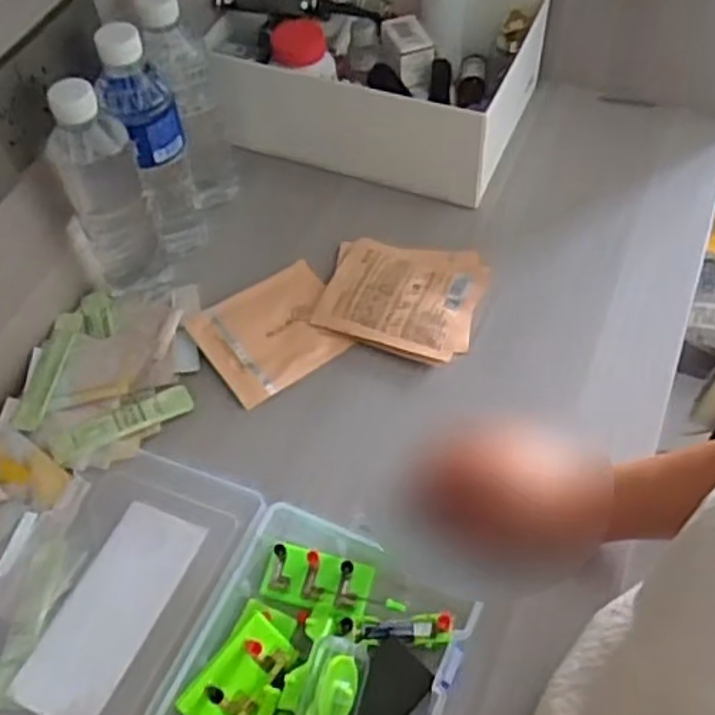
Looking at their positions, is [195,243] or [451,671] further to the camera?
[195,243]

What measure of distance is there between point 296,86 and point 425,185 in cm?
15.2

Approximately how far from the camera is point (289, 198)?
0.82 meters

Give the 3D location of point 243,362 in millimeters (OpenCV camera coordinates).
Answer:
(-96, 4, 683)

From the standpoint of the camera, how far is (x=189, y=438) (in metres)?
0.65

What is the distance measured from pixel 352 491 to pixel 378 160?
317 millimetres

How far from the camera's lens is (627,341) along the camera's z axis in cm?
68.9

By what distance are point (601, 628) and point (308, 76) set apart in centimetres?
52.5

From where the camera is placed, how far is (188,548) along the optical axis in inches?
22.79

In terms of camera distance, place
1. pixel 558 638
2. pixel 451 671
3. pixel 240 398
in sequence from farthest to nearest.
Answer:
pixel 240 398
pixel 558 638
pixel 451 671

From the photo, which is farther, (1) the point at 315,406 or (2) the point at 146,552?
(1) the point at 315,406

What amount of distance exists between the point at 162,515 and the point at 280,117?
39.7 cm

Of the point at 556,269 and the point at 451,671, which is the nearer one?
the point at 451,671

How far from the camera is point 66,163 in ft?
1.94

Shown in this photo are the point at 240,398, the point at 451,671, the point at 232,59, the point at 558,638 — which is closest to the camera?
the point at 451,671

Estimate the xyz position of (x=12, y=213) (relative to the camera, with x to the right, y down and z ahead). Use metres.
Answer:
(-0.272, -0.113, 0.632)

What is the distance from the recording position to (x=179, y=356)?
0.68 m

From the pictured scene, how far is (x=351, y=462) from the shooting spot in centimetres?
67.4

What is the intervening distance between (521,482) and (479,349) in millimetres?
164

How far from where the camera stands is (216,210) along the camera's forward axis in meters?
0.80

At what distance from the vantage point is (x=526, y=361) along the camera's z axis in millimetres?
686

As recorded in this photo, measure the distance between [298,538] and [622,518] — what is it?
0.742 feet

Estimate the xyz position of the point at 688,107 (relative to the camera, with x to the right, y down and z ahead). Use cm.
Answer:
(37.1, -28.0, 89.4)
